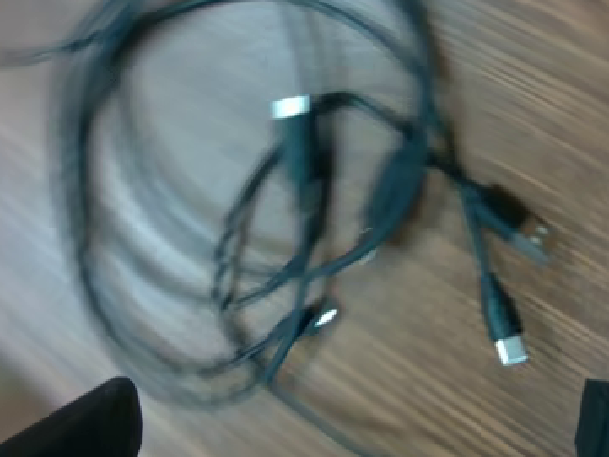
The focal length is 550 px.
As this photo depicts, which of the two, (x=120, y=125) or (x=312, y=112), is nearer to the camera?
(x=312, y=112)

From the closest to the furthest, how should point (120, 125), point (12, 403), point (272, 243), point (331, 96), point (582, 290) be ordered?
1. point (582, 290)
2. point (331, 96)
3. point (272, 243)
4. point (120, 125)
5. point (12, 403)

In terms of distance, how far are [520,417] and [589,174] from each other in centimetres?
8.8

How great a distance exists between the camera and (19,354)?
0.30m

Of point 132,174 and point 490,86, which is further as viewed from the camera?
point 132,174

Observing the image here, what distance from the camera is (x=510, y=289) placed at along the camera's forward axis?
0.18m

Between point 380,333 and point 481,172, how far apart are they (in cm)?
7.1

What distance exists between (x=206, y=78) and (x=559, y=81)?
129 mm

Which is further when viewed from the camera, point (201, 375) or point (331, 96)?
point (201, 375)

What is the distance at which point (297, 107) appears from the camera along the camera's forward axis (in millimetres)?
197

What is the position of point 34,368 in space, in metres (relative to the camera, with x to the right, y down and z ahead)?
(-0.133, 0.070, 0.293)

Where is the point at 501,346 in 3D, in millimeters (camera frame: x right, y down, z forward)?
(68, 40, 182)

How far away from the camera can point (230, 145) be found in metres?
0.22

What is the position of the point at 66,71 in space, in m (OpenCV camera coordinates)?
(-0.101, -0.068, 0.245)

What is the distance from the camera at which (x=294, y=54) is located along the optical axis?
0.647ft

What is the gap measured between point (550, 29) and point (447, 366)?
0.392ft

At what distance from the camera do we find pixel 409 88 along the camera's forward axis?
0.18m

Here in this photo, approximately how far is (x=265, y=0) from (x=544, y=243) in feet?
0.43

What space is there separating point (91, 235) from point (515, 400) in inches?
7.53

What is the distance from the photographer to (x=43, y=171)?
263 mm

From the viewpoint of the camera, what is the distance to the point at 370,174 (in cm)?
19.4

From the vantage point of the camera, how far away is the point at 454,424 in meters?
0.20

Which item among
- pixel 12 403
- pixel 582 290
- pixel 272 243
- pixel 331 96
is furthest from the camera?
pixel 12 403
